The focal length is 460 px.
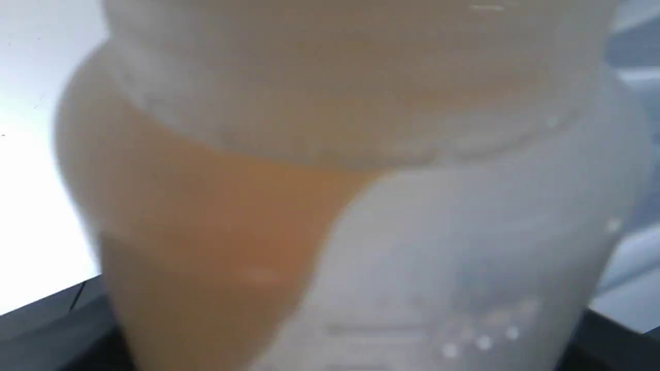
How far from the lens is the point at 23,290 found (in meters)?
0.428

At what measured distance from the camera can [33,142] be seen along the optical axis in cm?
31.8

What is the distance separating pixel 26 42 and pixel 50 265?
254mm

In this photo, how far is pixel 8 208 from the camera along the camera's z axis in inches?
13.64

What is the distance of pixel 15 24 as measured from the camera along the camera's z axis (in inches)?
9.83

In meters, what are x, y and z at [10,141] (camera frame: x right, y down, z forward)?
(-0.209, -0.022, 0.303)

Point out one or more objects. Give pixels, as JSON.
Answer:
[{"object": "squeeze bottle", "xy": [330, 206]}]

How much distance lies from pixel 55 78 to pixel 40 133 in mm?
47

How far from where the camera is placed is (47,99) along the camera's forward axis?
11.85 inches

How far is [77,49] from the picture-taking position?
0.291m

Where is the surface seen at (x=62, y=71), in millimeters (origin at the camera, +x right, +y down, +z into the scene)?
(-170, -66, 295)

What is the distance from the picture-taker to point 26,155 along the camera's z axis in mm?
323

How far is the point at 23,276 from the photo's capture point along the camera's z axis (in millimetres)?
416

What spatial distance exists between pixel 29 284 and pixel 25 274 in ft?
0.065
